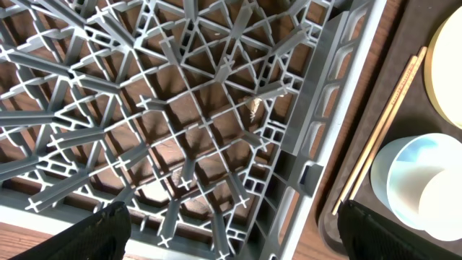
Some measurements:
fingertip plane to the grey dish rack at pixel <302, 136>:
15.3 cm
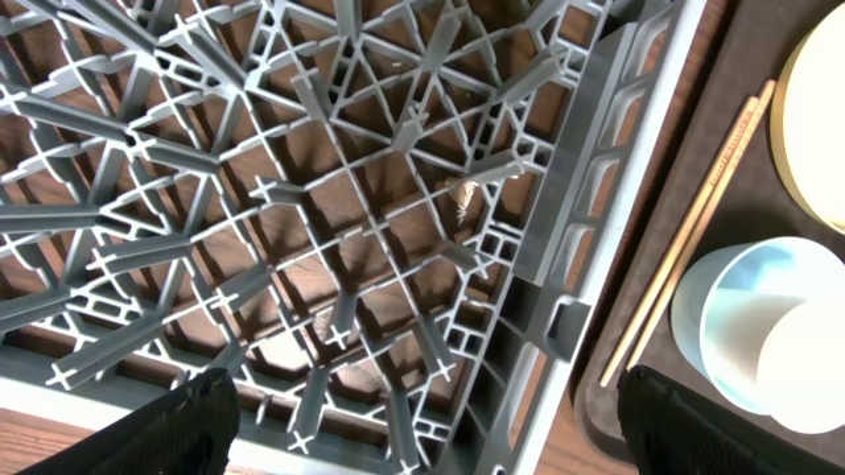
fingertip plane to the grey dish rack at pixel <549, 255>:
15.2 cm
